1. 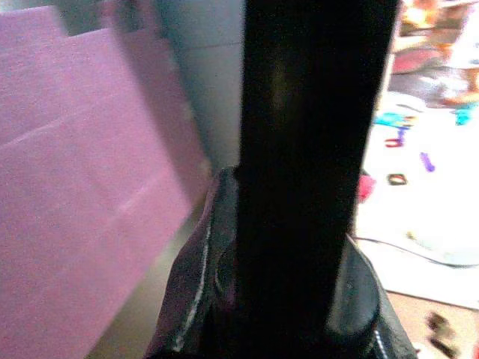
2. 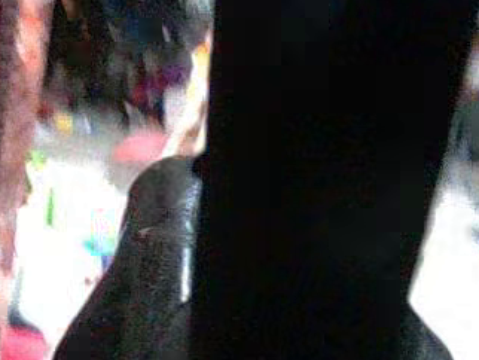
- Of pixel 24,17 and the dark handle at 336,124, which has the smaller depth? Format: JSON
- {"value": "dark handle at 336,124"}
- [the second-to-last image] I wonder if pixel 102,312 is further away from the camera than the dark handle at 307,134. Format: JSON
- {"value": true}
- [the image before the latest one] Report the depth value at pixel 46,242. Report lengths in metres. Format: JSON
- {"value_m": 0.388}
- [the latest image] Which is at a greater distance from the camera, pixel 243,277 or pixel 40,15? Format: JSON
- {"value": "pixel 40,15"}
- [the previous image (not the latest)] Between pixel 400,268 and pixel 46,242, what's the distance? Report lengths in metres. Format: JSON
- {"value_m": 0.952}
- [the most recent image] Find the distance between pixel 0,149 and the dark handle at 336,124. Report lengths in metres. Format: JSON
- {"value_m": 0.675}
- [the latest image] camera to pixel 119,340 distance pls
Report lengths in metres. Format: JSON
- {"value_m": 0.064}
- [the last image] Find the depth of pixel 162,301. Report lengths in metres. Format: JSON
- {"value_m": 0.067}
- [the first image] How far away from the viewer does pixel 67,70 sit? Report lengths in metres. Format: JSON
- {"value_m": 0.409}
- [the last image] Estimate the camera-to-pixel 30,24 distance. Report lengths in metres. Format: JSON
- {"value_m": 0.679}
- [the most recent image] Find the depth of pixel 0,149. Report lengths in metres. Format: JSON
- {"value_m": 0.661}
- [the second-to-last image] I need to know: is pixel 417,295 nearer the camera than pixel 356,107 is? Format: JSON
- {"value": false}
